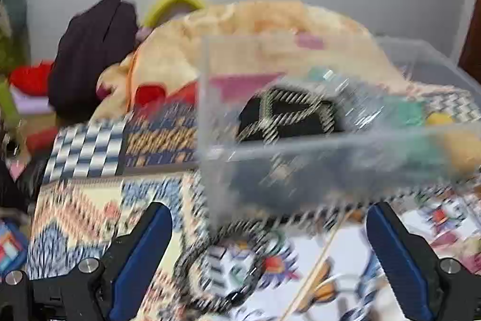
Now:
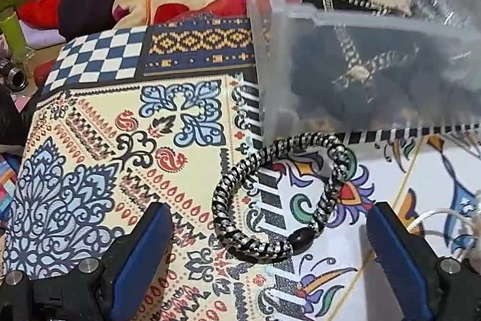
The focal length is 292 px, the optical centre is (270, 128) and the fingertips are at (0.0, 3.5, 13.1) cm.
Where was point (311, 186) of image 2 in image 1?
[247, 258]
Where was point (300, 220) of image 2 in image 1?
[236, 284]
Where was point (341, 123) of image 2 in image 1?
[273, 209]
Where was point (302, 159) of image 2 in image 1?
[241, 237]
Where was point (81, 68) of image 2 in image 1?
[73, 161]
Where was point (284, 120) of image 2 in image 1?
[223, 213]
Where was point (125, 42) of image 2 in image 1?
[108, 139]
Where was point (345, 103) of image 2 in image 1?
[272, 197]
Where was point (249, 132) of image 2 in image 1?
[202, 220]
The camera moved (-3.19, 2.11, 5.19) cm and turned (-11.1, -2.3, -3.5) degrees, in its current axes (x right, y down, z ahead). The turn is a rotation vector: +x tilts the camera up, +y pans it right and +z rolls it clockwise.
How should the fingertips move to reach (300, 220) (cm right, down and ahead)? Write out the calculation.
In image 1: (236, 284)
Lens distortion: too large to triangulate
Depth by eye ~ 12.7 cm
Right of the camera = (x - centre x) * depth / focal length = (300 - 270) * 12.7 / 292 = 1.3 cm
Down from the camera = (y - centre y) * depth / focal length = (220 - 128) * 12.7 / 292 = 4.0 cm
From the fingertips = (right, down, depth) - fingertips = (1.3, 4.0, 12.7) - (0.0, 3.5, 13.1) = (1.3, 0.5, -0.4) cm
Between the fingers? yes
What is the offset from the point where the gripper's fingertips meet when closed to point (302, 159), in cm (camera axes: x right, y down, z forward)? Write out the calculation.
In image 1: (241, 237)
Lens distortion: small
Corrected for the turn = (241, 237) rotated by (11.1, 2.3, 3.5) degrees = (249, 174)
Disparity in x = 249 - 302 = -53 px
Pixels from centre = 249 - 270 = -21 px
Depth = (focal length * move right - pixels from centre * move ahead) / disparity = (292 * (-3.19) - (-21) * 5.19) / (-53) = (-931.48 - (-108.99)) / (-53) = -822.49 / (-53) = 15.5 cm
Right of the camera = (x - centre x) * depth / focal length = (302 - 270) * 15.5 / 292 = 1.7 cm
Down from the camera = (y - centre y) * depth / focal length = (159 - 128) * 15.5 / 292 = 1.6 cm
From the fingertips = (right, down, depth) - fingertips = (1.7, 1.6, 15.5) - (0.0, 3.5, 13.1) = (1.7, -1.9, 2.4) cm
Between the fingers? no
